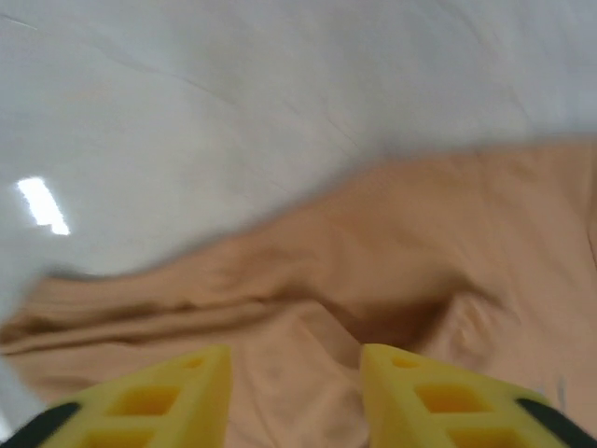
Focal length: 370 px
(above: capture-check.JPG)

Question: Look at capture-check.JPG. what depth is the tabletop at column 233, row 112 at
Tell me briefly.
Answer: 6.5 in, roughly.

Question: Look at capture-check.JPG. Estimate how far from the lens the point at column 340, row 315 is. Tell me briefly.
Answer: The depth is 7.6 in.

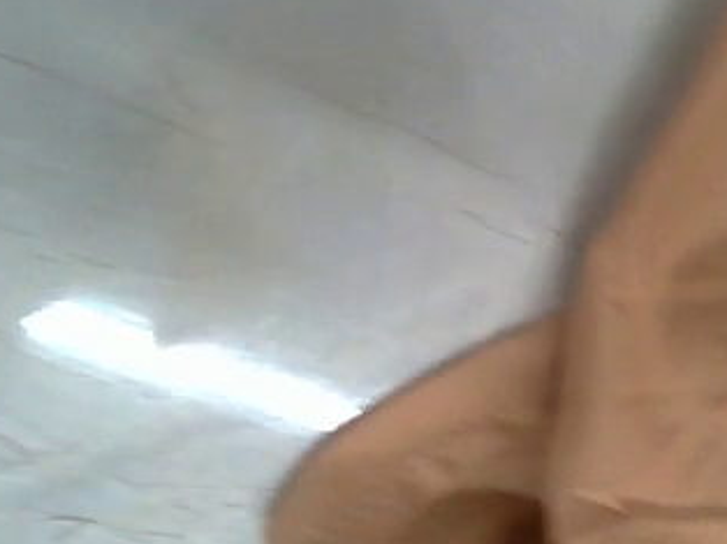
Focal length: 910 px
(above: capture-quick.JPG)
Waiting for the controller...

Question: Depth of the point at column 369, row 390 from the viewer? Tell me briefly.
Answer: The camera is 5.6 in from the point at column 369, row 390.

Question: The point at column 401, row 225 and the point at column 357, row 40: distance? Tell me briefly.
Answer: roughly 1.1 in

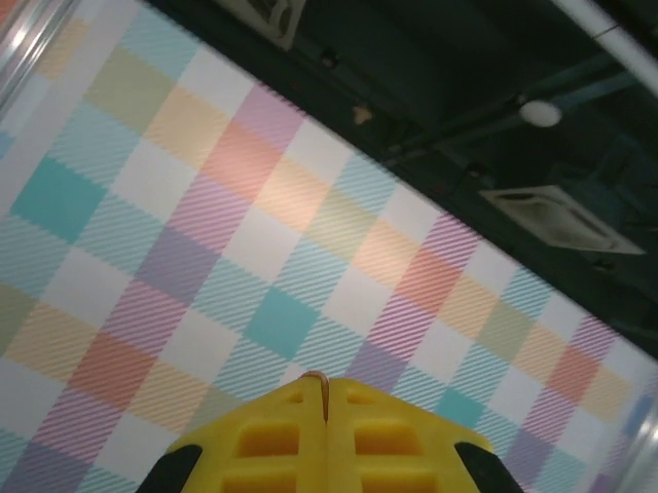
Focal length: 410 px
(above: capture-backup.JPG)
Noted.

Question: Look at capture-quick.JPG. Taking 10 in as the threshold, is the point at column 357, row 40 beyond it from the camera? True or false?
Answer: False

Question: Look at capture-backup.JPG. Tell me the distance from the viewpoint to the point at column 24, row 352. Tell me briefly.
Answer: About 21.3 in.

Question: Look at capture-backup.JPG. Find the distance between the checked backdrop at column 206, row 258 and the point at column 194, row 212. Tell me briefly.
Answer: The distance is about 2.7 in.

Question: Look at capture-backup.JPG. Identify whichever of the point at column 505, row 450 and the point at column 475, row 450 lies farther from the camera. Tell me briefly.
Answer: The point at column 505, row 450.

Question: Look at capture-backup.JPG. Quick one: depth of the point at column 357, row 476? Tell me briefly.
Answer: The depth is 2.2 in.

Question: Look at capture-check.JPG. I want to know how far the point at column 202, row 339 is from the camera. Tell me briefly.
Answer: 7.0 in, roughly.

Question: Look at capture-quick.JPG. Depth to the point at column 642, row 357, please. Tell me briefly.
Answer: Approximately 5.6 in.

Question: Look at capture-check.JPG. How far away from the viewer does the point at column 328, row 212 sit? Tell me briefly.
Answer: 7.2 in, roughly.

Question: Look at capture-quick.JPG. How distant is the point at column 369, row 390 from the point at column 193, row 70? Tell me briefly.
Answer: That's roughly 2.1 in.

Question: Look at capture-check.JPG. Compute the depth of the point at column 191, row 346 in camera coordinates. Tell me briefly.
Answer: Around 6.9 in.

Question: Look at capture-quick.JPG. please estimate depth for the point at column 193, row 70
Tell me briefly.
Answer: About 4.9 in.

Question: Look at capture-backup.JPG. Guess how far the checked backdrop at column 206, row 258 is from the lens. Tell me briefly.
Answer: 22.9 in, roughly.

